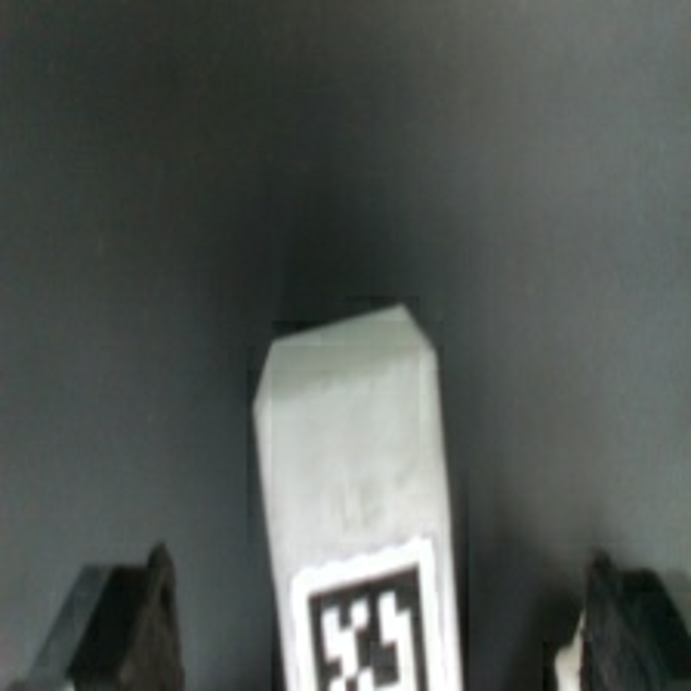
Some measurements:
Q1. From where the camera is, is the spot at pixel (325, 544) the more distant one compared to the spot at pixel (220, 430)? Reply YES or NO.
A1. NO.

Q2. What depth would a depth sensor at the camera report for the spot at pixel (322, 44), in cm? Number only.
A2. 10.2

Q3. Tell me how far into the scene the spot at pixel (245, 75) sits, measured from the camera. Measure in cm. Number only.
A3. 10.2

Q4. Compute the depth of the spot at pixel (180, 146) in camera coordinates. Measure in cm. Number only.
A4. 10.2

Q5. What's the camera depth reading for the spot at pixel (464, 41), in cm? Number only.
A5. 10.4

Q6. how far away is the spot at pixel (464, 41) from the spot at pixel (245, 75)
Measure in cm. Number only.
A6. 4.7

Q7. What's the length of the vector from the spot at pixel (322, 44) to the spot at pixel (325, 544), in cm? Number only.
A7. 5.8

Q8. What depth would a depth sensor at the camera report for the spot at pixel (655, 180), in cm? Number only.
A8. 11.0

